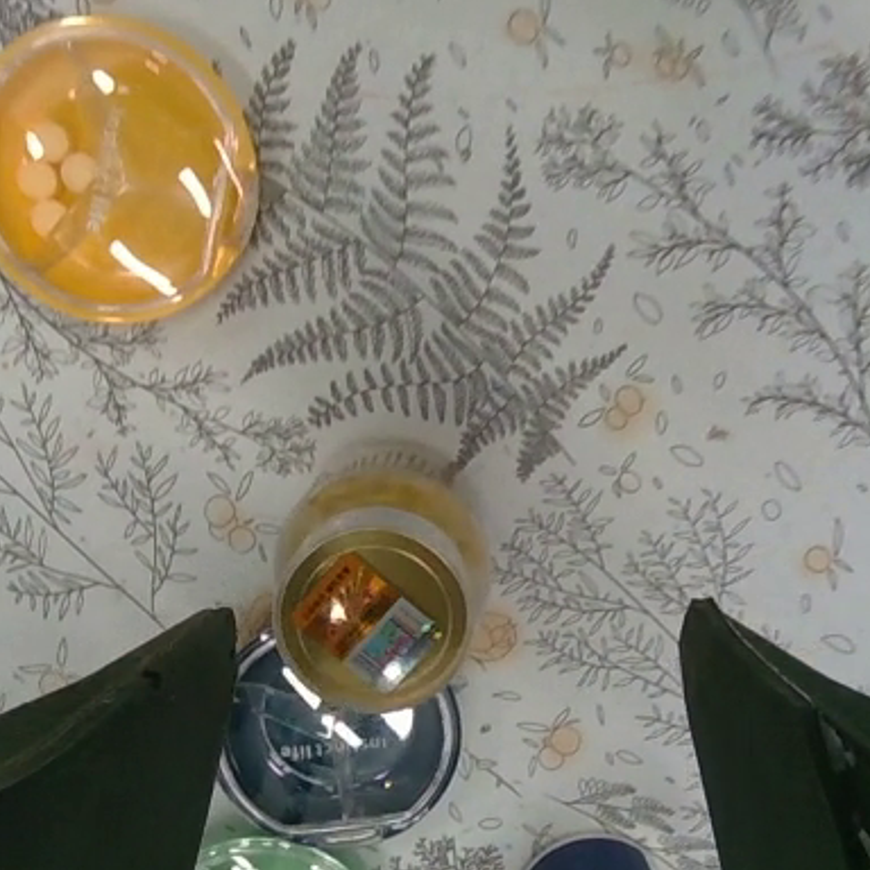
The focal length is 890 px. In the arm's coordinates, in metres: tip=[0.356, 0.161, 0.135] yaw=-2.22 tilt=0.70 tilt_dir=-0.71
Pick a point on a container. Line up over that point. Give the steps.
Container: at (107, 152)
Spot straight below the gripper: (454, 589)
Offset right in the image ≈ -0.087 m
Offset up in the image ≈ 0.097 m
Image right, in the arm's axes = (cos(yaw), sin(yaw)) = (cos(-2.22), sin(-2.22)) = (-0.605, -0.797)
Image up, in the arm's axes = (-sin(yaw), cos(yaw)) = (0.797, -0.605)
Move = offset right × image right + offset up × image up = -0.087 × (-0.605, -0.797) + 0.097 × (0.797, -0.605) = (0.130, 0.011) m
Target = tip + move = (0.356, 0.161) + (0.130, 0.011) = (0.486, 0.172) m
Distance to move = √(0.130² + 0.011²) = 0.130 m
Already lined up (within 0.02 m)? 0.130 ≥ 0.02, so no
